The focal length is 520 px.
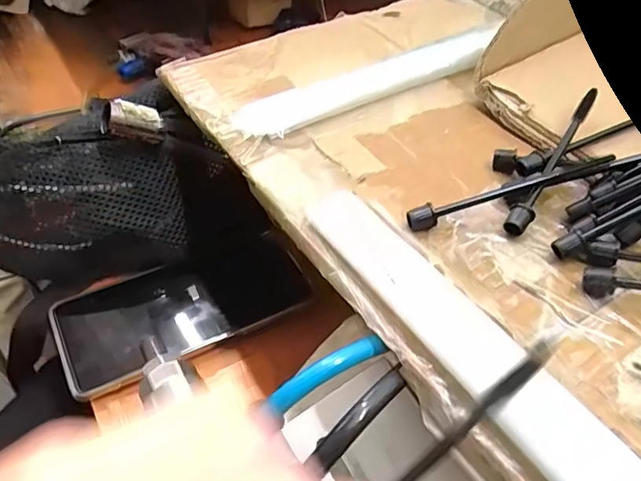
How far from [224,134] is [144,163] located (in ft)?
0.268

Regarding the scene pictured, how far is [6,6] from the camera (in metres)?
0.549

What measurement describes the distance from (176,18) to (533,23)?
1.747ft

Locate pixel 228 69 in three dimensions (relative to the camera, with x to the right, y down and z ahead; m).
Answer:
(-0.061, -0.113, 0.342)

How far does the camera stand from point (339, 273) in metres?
0.216

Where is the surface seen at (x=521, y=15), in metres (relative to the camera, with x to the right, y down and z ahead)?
(0.119, -0.133, 0.306)

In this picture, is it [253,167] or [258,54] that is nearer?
[253,167]

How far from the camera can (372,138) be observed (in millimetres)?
287

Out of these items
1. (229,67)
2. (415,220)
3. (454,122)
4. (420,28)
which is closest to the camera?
(415,220)

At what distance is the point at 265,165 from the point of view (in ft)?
0.887

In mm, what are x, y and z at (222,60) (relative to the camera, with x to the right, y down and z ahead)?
(-67, -124, 356)

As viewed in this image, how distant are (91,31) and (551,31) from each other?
625 millimetres

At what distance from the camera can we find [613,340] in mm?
196

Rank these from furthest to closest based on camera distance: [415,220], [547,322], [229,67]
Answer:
[229,67] > [415,220] > [547,322]

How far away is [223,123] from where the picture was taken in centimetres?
29.8

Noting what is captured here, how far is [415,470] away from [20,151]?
0.301 m

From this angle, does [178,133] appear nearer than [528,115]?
No

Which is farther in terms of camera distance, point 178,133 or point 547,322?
point 178,133

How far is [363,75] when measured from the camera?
12.06 inches

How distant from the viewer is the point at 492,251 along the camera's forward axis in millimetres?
226

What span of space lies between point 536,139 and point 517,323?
0.125 metres

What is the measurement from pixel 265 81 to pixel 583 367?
24.5 centimetres

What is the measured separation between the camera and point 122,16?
2.296ft
